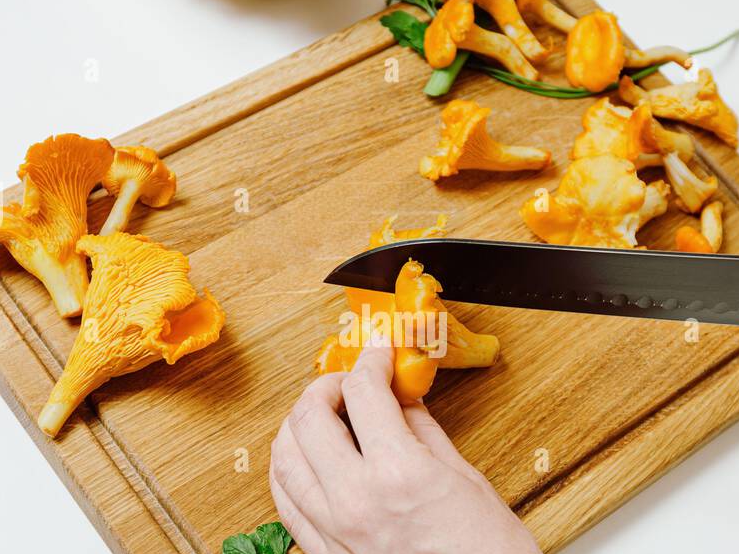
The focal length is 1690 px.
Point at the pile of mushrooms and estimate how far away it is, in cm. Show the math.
Position in the image: (119, 260)
Edge pixels: (49, 138), (142, 367)
Apparent span = √((142 - 49)² + (367 - 138)²) = 247 px
Physical span ≈ 12.2 cm
Distance from the camera = focal length · physical span / apparent span = 1690 · 12.2 / 247 = 83.5 cm
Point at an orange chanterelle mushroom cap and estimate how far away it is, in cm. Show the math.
Position in the image: (131, 318)
Edge pixels: (42, 430), (183, 255)
Apparent span = √((183 - 42)² + (430 - 255)²) = 225 px
Physical span ≈ 10.8 cm
Distance from the camera = focal length · physical span / apparent span = 1690 · 10.8 / 225 = 81.1 cm
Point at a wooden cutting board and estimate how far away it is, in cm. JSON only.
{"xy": [266, 275], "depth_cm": 87.7}
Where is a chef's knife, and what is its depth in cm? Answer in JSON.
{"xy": [617, 280], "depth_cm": 81.6}
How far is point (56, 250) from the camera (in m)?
0.846
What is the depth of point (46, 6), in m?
0.964
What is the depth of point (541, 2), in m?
0.973
